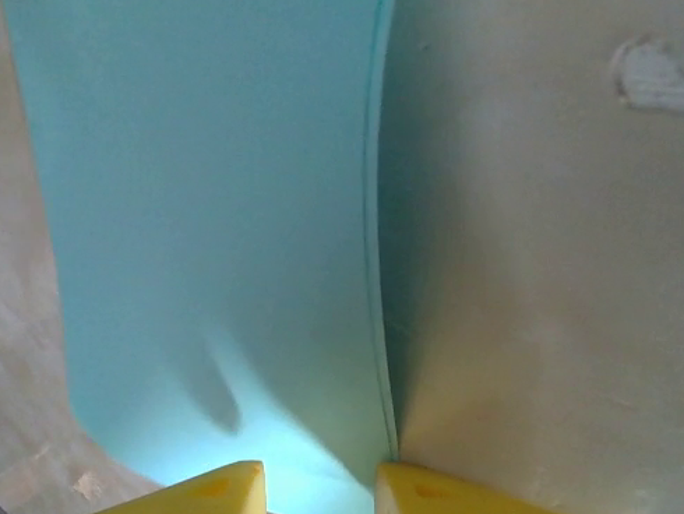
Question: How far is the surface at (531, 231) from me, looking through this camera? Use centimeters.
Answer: around 6.4 centimeters

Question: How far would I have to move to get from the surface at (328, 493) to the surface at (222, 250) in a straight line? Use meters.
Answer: around 0.049 meters

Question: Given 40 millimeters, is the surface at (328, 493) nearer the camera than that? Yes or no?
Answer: no

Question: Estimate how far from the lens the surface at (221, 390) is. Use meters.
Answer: around 0.110 meters

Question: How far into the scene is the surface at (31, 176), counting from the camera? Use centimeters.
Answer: around 12.9 centimeters

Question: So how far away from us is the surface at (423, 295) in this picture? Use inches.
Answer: around 3.0 inches

